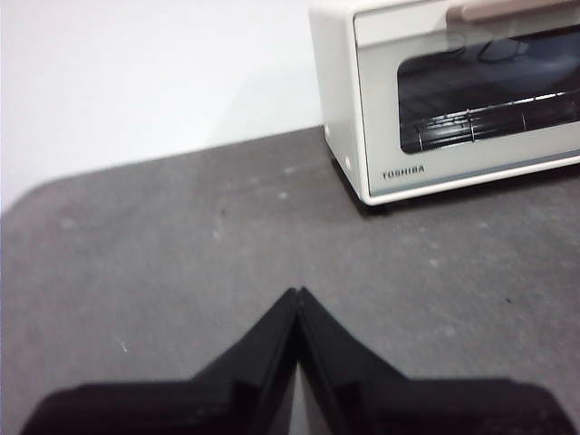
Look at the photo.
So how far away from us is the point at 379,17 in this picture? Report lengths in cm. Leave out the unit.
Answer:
31.9
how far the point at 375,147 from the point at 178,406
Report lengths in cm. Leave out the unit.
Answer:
34.9
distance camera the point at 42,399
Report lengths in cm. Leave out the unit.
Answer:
28.9
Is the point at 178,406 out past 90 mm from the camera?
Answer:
No
